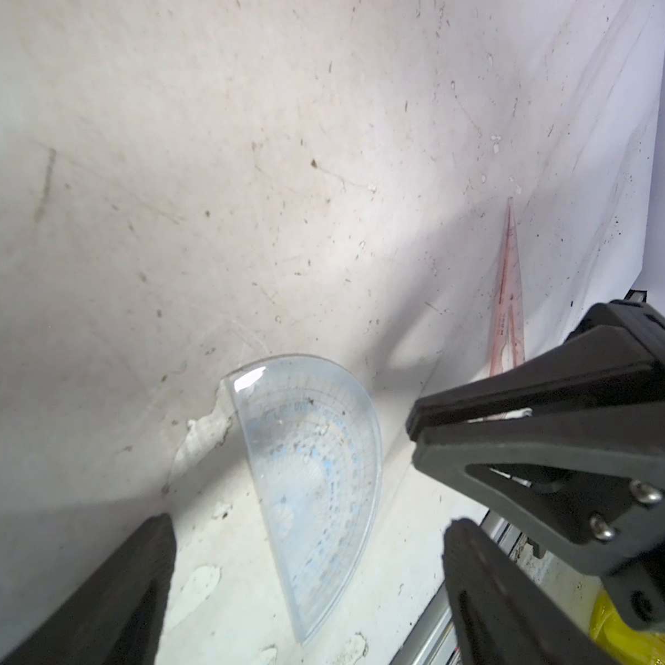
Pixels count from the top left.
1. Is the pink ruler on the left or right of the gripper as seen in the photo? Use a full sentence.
To center on the pink ruler, the arm must translate right.
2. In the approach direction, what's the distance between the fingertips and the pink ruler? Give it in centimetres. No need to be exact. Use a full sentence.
The fingertips would draw level with the pink ruler after a forward move of 14 centimeters.
